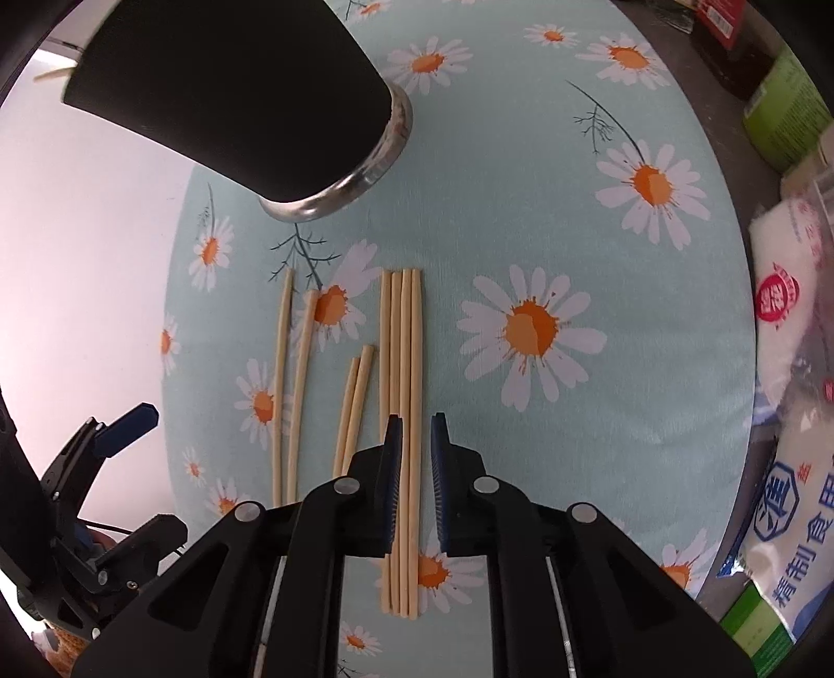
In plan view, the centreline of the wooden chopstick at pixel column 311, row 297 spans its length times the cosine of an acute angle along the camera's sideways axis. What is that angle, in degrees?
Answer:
79
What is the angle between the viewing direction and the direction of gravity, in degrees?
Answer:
20
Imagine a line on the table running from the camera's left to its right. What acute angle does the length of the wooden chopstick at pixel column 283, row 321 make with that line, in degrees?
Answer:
85
